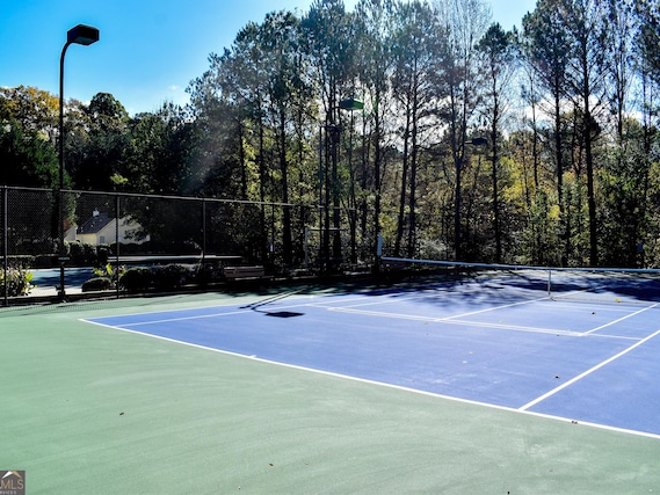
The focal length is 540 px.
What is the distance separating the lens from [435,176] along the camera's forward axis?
42.5 meters

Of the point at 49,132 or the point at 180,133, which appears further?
the point at 49,132

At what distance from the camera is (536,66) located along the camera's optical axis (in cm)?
3155

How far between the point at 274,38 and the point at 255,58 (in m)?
1.42

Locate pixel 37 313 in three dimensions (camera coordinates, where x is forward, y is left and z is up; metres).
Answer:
(12.67, 6.90, -1.56)

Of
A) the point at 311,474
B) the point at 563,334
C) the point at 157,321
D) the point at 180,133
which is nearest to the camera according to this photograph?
the point at 311,474

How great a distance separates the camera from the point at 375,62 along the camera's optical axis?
29194mm

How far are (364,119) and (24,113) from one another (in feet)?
140

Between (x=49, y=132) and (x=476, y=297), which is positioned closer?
(x=476, y=297)

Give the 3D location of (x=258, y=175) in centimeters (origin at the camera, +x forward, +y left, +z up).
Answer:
(3285, 438, 437)

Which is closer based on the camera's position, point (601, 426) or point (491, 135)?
point (601, 426)

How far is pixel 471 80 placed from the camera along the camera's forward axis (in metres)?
30.6

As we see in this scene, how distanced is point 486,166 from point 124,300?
2894 cm

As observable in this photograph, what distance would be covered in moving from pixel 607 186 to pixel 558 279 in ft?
26.3

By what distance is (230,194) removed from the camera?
32.3m

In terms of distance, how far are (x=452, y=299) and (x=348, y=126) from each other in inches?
773

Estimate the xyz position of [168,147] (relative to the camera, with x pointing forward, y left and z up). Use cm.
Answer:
(3287, 984, 608)

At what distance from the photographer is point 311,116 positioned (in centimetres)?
3043

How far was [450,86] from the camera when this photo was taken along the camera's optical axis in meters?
30.0

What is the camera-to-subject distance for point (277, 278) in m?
21.5

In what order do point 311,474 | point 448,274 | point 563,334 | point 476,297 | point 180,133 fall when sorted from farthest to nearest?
point 180,133
point 448,274
point 476,297
point 563,334
point 311,474

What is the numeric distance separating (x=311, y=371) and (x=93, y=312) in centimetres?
829

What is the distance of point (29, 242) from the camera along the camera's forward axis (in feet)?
104
